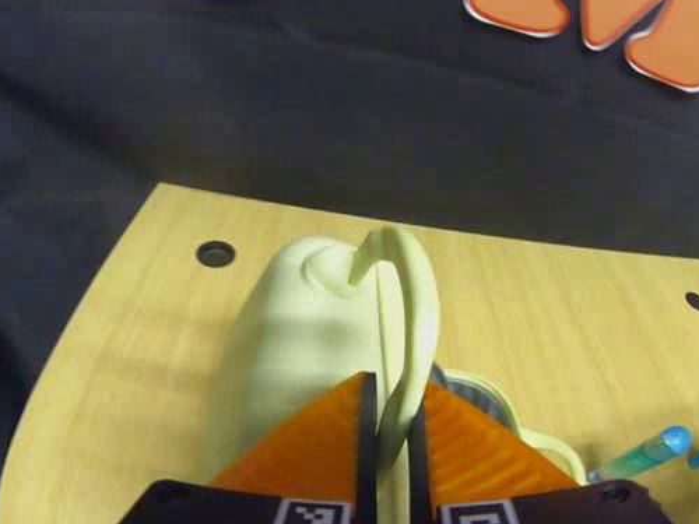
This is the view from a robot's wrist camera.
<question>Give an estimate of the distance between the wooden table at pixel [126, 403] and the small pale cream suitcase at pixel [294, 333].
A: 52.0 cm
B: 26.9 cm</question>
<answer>B</answer>
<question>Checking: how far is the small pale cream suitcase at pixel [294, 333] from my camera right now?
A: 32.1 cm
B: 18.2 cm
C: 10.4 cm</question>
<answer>B</answer>
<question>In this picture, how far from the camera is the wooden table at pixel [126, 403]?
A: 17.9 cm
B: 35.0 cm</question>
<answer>B</answer>
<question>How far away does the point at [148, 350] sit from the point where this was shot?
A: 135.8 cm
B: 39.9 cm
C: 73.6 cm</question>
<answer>B</answer>
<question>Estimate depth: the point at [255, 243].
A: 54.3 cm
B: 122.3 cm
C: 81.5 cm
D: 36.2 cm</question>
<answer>A</answer>
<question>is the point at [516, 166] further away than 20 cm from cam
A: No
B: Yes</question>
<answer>B</answer>
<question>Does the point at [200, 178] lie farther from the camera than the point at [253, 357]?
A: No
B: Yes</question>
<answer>B</answer>
